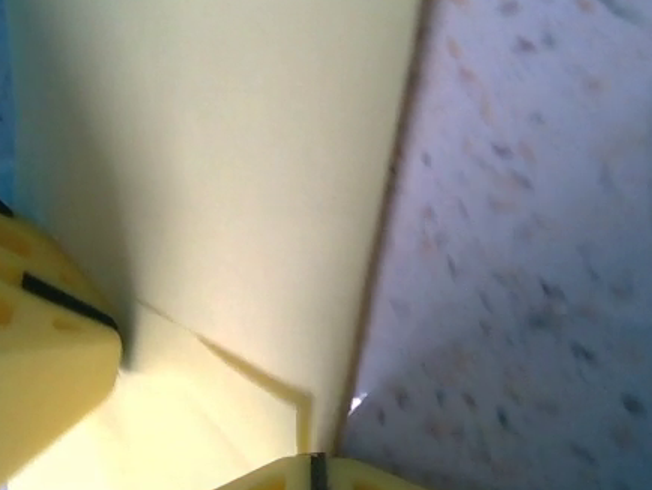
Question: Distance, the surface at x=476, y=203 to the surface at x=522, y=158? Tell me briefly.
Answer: My estimate is 0.008 m.

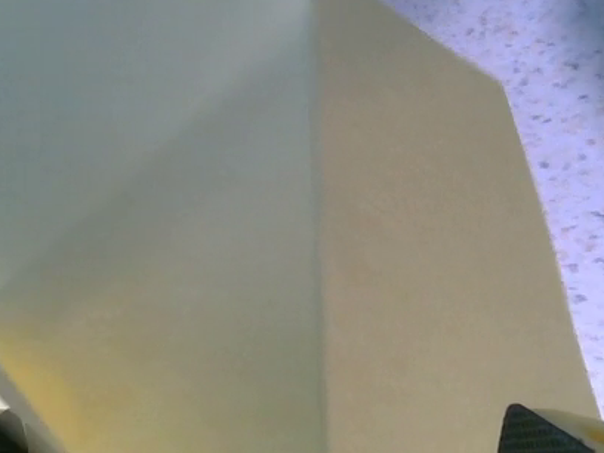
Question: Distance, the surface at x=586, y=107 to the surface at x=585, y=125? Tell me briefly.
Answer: My estimate is 0.006 m.

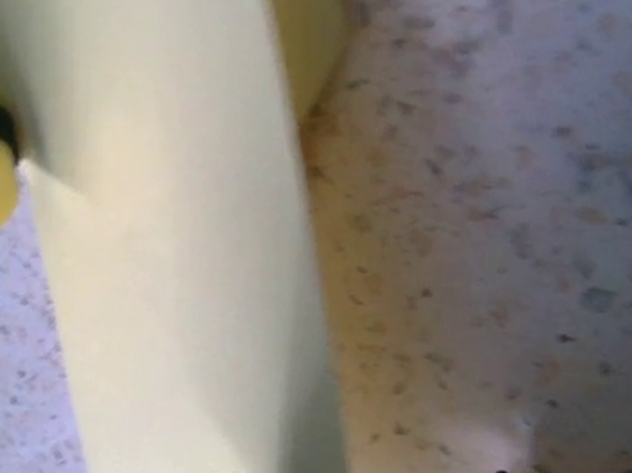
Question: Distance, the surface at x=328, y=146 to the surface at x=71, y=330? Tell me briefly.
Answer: My estimate is 0.096 m.

